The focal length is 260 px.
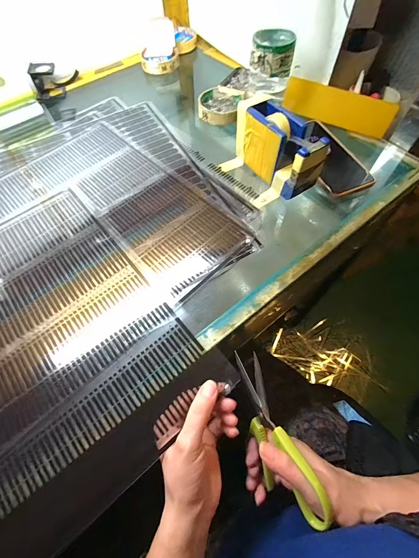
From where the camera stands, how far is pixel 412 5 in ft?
1.334

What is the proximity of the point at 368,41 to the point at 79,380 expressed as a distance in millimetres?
700

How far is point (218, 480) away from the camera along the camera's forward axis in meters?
0.261

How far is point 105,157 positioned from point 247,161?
0.238 m

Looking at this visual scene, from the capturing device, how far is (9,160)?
17.72 inches

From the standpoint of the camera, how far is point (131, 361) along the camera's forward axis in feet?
0.914

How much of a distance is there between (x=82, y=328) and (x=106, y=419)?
100 mm

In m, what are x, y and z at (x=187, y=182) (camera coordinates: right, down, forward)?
(-0.034, -0.149, 0.404)

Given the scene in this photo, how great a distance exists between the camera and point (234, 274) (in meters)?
0.330

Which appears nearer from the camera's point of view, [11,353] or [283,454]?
[283,454]

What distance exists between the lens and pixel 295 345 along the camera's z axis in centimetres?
106.7

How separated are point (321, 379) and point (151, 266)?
948mm

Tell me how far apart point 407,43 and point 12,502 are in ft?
2.606

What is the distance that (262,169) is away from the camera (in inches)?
15.31

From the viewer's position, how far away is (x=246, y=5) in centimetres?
51.7

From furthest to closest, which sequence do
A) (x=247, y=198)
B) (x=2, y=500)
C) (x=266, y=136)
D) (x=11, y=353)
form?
(x=247, y=198) → (x=266, y=136) → (x=11, y=353) → (x=2, y=500)

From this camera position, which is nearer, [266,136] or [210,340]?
[210,340]

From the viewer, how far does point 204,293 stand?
31.5 centimetres

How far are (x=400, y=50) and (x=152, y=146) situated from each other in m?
0.450

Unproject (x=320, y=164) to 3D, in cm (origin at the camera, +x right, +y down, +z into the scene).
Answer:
(14.6, -15.0, 34.3)

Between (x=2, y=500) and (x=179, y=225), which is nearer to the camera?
(x=2, y=500)

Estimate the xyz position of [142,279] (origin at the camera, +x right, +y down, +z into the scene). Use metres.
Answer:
(-0.084, 0.001, 0.325)

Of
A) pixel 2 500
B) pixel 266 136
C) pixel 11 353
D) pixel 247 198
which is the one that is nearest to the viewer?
pixel 2 500
